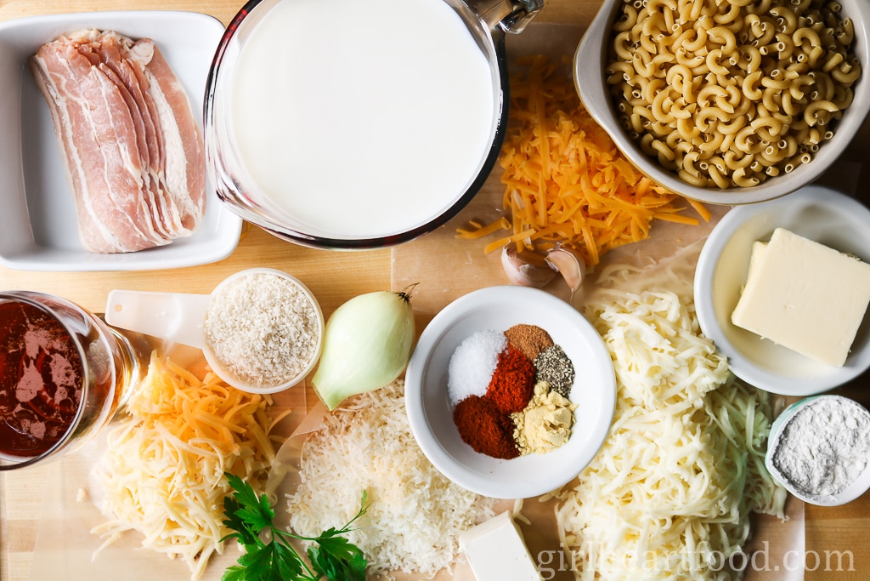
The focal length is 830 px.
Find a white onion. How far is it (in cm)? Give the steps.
Position in the image: (364, 346)
Opposite edges: (322, 401), (405, 292)
Size in the image = √((405 − 322)² + (401 − 292)²) = 137 px
Physical size ≈ 7.8 cm
Depth = focal length × physical size / size in the image = 830 × 7.8 / 137 = 47.3 cm
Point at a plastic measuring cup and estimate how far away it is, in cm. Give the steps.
Position in the image: (192, 322)
Opposite edges: (107, 304), (321, 347)
Size in the image = √((321 − 107)² + (347 − 304)²) = 218 px
Physical size ≈ 12.6 cm
Depth = focal length × physical size / size in the image = 830 × 12.6 / 218 = 48.0 cm
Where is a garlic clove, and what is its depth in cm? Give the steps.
Position in the image: (526, 267)
Opposite edges: (501, 257), (551, 279)
Size in the image = √((551 − 501)² + (279 − 257)²) = 55 px
Physical size ≈ 3.3 cm
Depth = focal length × physical size / size in the image = 830 × 3.3 / 55 = 49.8 cm
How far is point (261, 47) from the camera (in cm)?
39.8
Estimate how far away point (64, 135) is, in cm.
47.0
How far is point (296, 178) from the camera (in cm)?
39.5
